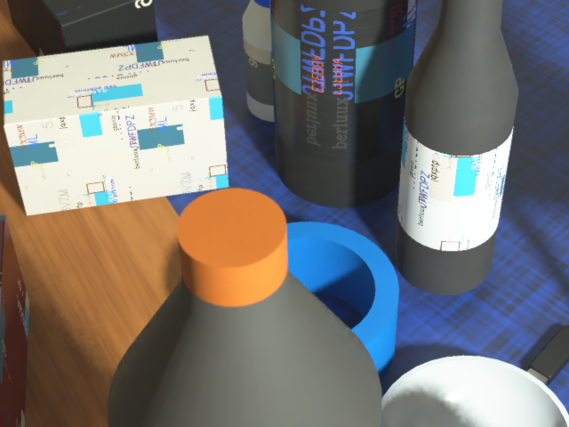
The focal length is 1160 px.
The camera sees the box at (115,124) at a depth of 71.7 centimeters.
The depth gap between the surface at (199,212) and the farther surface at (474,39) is 26.2 centimeters.
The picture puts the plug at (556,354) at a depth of 66.0 centimeters.
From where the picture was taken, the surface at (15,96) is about 72.0 centimeters away.
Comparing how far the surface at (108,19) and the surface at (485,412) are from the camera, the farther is the surface at (108,19).
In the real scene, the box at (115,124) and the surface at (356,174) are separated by 15.4 centimeters, point to point.
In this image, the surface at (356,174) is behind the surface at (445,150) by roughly 11.6 centimeters.
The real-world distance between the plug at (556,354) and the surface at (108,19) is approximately 37.0 centimeters.
